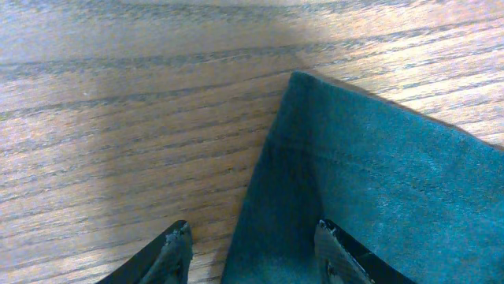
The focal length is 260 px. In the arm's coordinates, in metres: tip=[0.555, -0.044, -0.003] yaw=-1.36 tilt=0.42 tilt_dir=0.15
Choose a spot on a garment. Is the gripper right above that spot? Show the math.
Garment: at (366, 166)
Spot straight below the gripper: (250, 230)
Offset right in the picture ≈ 0.044 m
Offset up in the picture ≈ 0.025 m
Picture right, in the arm's axes = (cos(yaw), sin(yaw)) = (cos(-1.36), sin(-1.36)) = (0.209, -0.978)
Picture up, in the arm's axes = (-sin(yaw), cos(yaw)) = (0.978, 0.209)
Move = offset right · picture right + offset up · picture up = 0.044 · (0.209, -0.978) + 0.025 · (0.978, 0.209) = (0.034, -0.038) m
New position = tip + move = (0.555, -0.044) + (0.034, -0.038) = (0.589, -0.082) m
Distance to move = √(0.034² + (-0.038)²) = 0.051 m
Lined up (within 0.02 m)? 0.051 ≥ 0.02, so no
